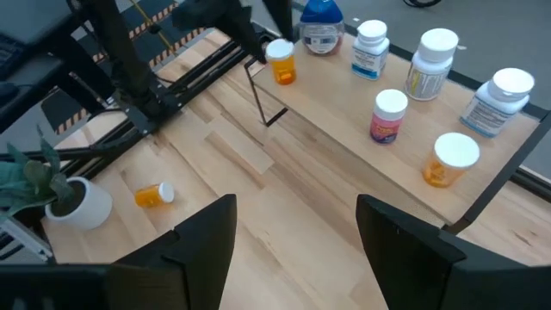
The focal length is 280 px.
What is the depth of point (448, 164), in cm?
30.8
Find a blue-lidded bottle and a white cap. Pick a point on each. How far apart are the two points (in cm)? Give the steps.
Blue-lidded bottle: at (322, 24), depth ≈ 45.7 cm
White cap: at (439, 42), depth ≈ 34.8 cm
Difference in the image plane ≈ 14.7 cm
Depth difference = 45.7 - 34.8 = 10.9 cm
Distance = sqrt(difference in the image plane^2 + depth difference^2) = sqrt(14.7^2 + 10.9^2) = 18.3 cm
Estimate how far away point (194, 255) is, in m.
0.063
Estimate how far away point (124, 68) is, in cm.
54.9
